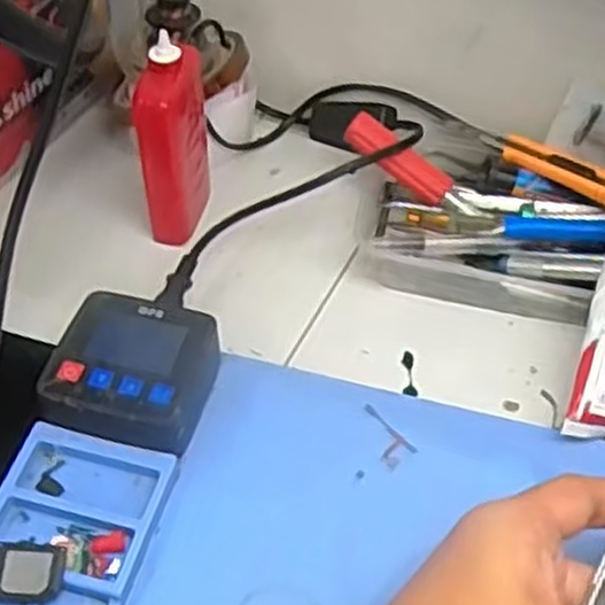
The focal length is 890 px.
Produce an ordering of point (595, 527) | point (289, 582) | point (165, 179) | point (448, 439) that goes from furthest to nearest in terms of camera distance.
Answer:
point (165, 179)
point (448, 439)
point (289, 582)
point (595, 527)

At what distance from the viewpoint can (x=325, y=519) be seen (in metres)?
0.391

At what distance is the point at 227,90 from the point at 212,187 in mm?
60

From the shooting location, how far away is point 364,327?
0.481 m

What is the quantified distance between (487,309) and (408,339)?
5.2cm

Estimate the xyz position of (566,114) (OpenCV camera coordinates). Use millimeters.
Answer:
(149, -106, 510)

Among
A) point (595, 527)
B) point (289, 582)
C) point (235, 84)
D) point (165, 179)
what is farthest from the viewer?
point (235, 84)

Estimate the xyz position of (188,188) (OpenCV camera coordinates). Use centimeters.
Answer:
(-6.5, -6.5, 50.7)

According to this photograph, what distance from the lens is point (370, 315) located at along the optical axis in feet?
1.599

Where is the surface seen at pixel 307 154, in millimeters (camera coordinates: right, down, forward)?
(3, -97, 582)

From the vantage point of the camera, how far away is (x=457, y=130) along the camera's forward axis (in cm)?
54.7

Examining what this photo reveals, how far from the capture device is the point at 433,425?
43.5cm

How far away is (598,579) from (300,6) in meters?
0.409

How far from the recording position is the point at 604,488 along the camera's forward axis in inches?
13.13

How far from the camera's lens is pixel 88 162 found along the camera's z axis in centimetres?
57.0

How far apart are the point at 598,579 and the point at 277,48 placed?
39.8 centimetres

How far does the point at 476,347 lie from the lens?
47.6 centimetres

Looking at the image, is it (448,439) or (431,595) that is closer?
(431,595)

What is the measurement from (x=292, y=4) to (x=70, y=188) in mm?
187

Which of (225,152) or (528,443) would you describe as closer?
(528,443)

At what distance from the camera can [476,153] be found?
53.9 centimetres

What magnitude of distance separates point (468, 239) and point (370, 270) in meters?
0.057

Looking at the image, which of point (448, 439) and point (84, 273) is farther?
point (84, 273)
